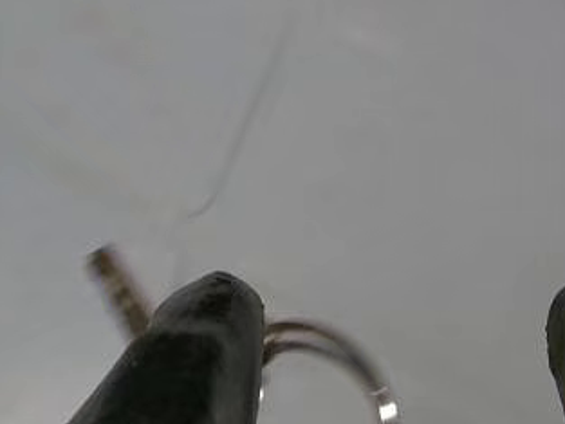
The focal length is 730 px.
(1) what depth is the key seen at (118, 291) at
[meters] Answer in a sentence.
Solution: In camera coordinates, the key seen at (118, 291) has a depth of 0.153 meters.
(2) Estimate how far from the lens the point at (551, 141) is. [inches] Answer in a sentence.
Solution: The range from the camera to the point at (551, 141) is 9.6 inches.
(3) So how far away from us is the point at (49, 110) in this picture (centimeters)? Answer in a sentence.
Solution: The depth of the point at (49, 110) is 18.1 centimeters.
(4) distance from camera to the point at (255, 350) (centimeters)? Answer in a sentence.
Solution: Seen from the camera, the point at (255, 350) lies at a depth of 9.7 centimeters.
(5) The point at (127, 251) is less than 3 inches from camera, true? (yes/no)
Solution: no
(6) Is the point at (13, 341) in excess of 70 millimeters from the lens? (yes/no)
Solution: yes
